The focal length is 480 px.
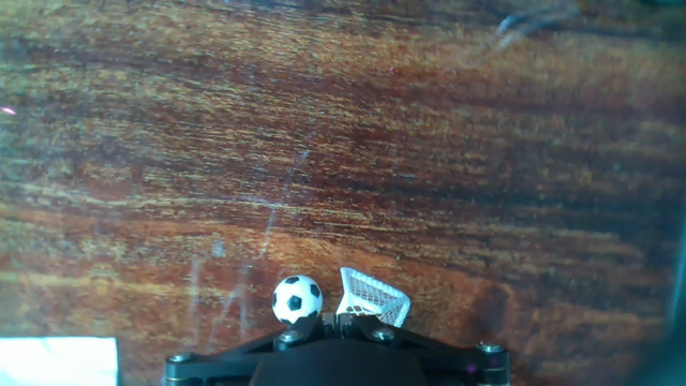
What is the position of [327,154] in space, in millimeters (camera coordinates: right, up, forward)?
(-14, 25, 357)

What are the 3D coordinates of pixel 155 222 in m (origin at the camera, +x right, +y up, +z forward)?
(-0.138, -0.025, 0.353)

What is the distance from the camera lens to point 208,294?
361mm

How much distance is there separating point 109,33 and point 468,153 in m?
0.270

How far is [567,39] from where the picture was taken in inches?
14.18

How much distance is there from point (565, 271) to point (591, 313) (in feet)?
0.134

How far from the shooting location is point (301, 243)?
0.363m

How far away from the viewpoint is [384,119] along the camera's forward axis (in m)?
0.357

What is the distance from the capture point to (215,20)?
34.2cm

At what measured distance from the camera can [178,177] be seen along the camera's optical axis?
1.152 ft

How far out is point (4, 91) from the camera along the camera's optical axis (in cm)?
33.7

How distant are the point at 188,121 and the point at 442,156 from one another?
7.37 inches

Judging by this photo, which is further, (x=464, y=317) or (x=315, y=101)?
(x=464, y=317)

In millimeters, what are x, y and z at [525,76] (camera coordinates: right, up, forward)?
(133, 83, 361)

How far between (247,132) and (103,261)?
140mm

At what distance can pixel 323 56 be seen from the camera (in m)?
0.350

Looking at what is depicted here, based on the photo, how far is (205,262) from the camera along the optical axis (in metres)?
0.359

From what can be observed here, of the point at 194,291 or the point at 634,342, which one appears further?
the point at 634,342

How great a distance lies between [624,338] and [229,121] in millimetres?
351

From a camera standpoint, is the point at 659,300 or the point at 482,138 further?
the point at 659,300

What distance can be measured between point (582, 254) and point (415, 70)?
0.634 feet
